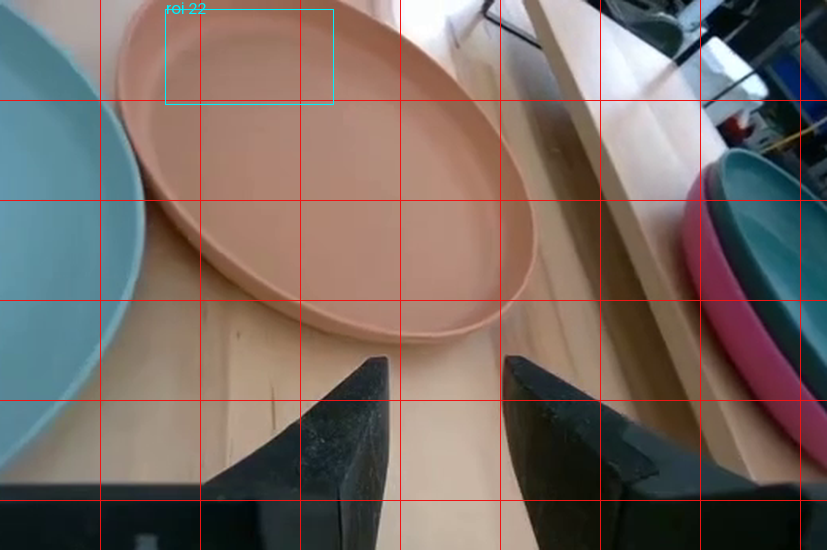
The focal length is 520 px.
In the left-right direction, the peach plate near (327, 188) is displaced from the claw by 4.3cm to the left.
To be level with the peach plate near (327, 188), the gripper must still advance 12.4cm.
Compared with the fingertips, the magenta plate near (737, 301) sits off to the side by 12.2cm to the right.
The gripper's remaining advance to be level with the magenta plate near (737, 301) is 9.3cm.
